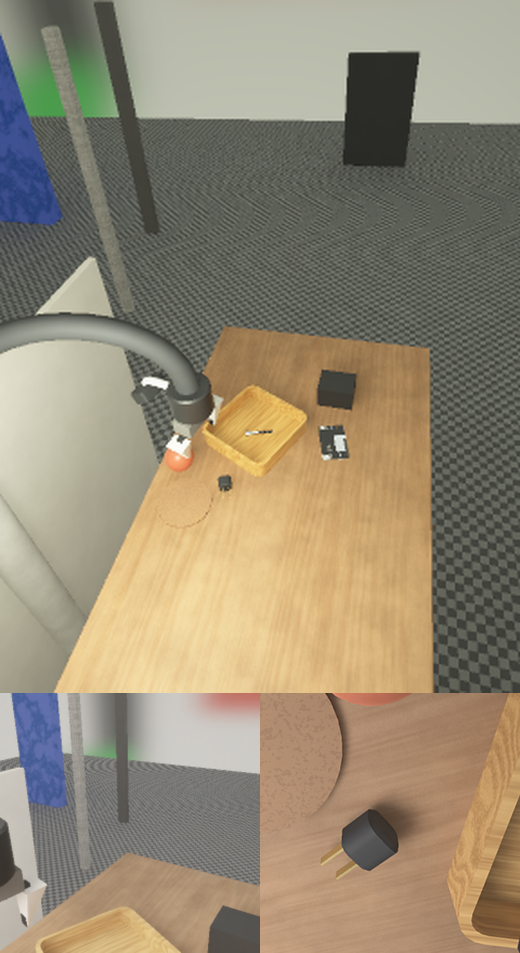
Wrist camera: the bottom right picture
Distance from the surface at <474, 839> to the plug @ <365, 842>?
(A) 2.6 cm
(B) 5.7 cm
B
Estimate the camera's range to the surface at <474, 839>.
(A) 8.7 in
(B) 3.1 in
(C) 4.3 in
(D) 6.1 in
A
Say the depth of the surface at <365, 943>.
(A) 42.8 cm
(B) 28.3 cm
B
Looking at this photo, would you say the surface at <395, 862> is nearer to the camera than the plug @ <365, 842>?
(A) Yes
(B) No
B
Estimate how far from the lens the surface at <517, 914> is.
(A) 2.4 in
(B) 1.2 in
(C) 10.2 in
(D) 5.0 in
C
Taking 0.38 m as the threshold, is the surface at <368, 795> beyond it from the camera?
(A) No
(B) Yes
A
